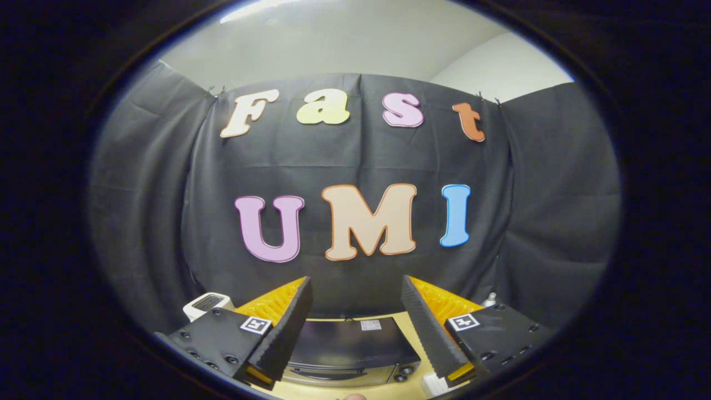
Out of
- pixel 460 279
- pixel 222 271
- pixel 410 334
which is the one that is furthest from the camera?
pixel 460 279

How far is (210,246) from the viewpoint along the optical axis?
0.576m

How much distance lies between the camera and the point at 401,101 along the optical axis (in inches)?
28.27

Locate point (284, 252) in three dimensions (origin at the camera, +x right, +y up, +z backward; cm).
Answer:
(-27.5, -19.1, -61.1)

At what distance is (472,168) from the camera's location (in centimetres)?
73.8

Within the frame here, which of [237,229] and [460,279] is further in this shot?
[460,279]

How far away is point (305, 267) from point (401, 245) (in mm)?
370

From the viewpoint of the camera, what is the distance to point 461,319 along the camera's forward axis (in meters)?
0.062

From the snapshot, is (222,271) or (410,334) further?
(222,271)

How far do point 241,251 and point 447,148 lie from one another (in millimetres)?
1019

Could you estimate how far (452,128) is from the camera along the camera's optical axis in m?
0.737

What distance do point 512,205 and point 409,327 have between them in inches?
35.11

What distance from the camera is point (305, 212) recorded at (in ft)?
2.042

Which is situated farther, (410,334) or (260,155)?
(260,155)

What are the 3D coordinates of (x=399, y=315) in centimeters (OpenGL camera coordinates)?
(17.2, -54.2, -65.0)

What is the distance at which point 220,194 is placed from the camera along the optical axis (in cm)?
60.0

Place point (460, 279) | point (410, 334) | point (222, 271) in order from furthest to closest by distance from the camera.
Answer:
point (460, 279)
point (222, 271)
point (410, 334)

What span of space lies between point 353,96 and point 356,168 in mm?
408

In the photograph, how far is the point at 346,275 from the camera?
2.082 ft

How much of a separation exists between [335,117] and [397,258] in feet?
2.302

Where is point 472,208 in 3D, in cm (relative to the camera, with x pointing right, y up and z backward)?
(52.3, -0.8, -72.5)

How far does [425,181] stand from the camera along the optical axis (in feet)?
2.263

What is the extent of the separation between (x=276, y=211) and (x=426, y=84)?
3.552 feet
